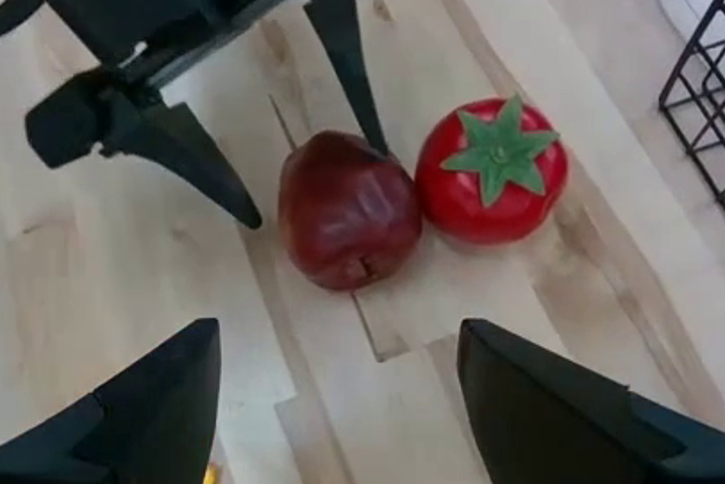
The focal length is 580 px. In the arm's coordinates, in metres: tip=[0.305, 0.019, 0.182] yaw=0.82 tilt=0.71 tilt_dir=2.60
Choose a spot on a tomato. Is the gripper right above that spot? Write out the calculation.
Tomato: pixel (493, 156)
Where the gripper would land: (387, 414)
Offset right in the picture ≈ 0.052 m
Offset up in the picture ≈ 0.104 m
Picture right, in the arm's axes = (cos(yaw), sin(yaw)) = (cos(0.82), sin(0.82)) = (0.682, 0.731)
Picture up, in the arm's axes = (-sin(yaw), cos(yaw)) = (-0.731, 0.682)
Move = offset right × picture right + offset up × picture up = 0.052 × (0.682, 0.731) + 0.104 × (-0.731, 0.682) = (-0.041, 0.109) m
New position = tip + move = (0.305, 0.019) + (-0.041, 0.109) = (0.264, 0.128) m
Distance to move = √((-0.041)² + 0.109²) = 0.116 m
Lined up (within 0.02 m)? 0.116 ≥ 0.02, so no
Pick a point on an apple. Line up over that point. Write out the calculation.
Apple: pixel (347, 193)
Where the gripper would land: (387, 414)
Offset right in the picture ≈ -0.012 m
Offset up in the picture ≈ 0.090 m
Picture right, in the arm's axes = (cos(yaw), sin(yaw)) = (cos(0.82), sin(0.82)) = (0.682, 0.731)
Picture up, in the arm's axes = (-sin(yaw), cos(yaw)) = (-0.731, 0.682)
Move = offset right × picture right + offset up × picture up = -0.012 × (0.682, 0.731) + 0.090 × (-0.731, 0.682) = (-0.074, 0.053) m
New position = tip + move = (0.305, 0.019) + (-0.074, 0.053) = (0.231, 0.072) m
Distance to move = √((-0.074)² + 0.053²) = 0.091 m
Lined up before moving (within 0.02 m)? 0.091 ≥ 0.02, so no
